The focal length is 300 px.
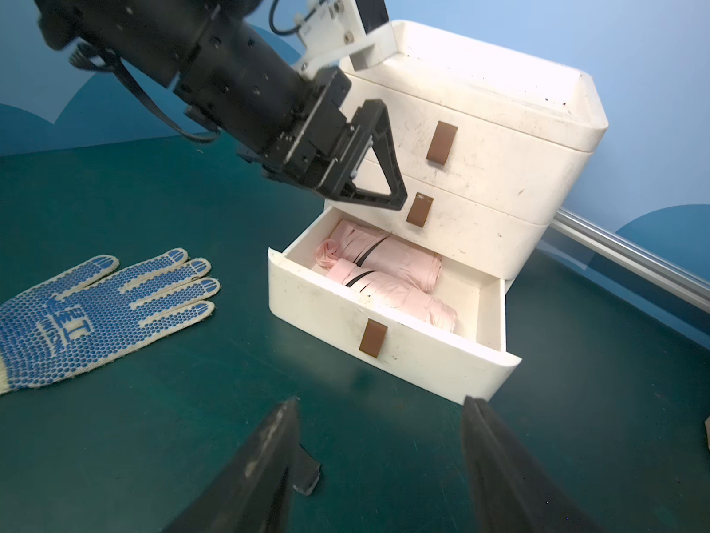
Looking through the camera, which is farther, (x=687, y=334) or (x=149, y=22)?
(x=687, y=334)

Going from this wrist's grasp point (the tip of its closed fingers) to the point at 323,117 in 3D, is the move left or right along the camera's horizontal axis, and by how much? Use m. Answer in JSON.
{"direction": "left", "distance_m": 0.027}

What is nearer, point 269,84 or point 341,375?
point 269,84

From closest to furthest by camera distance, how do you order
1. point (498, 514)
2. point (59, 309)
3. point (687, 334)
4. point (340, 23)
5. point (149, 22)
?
point (498, 514), point (149, 22), point (340, 23), point (59, 309), point (687, 334)

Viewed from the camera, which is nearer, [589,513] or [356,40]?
[356,40]

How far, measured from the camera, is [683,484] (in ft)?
0.95

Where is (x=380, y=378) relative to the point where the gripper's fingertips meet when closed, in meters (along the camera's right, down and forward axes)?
(0.022, 0.065, 0.230)

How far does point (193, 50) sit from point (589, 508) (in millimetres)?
445

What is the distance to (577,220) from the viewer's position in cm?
49.0

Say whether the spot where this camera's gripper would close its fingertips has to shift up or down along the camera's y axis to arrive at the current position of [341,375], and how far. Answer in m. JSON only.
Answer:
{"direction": "down", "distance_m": 0.061}

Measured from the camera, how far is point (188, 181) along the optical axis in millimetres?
553

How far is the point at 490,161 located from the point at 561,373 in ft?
0.89

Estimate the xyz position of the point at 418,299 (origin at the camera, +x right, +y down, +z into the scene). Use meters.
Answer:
(0.081, 0.038, 0.373)

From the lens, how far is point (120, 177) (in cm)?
52.1

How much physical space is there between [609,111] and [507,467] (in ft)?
1.88

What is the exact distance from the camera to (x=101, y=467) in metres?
0.24

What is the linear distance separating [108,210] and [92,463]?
341 mm

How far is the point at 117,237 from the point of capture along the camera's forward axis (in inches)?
16.46

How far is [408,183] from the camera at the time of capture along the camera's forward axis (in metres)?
0.33

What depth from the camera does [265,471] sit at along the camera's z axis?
2.69 inches

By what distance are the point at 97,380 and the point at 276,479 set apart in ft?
0.98

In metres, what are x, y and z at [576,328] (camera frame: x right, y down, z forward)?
(0.332, 0.087, 0.430)

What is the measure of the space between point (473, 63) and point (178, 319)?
46.7cm

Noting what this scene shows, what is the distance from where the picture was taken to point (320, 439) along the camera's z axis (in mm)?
276

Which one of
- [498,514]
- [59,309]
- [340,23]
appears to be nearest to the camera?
[498,514]

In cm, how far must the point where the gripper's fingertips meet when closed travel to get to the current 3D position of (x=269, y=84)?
18.3

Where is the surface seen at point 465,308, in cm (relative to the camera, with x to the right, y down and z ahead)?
(15.7, 5.5, 41.2)
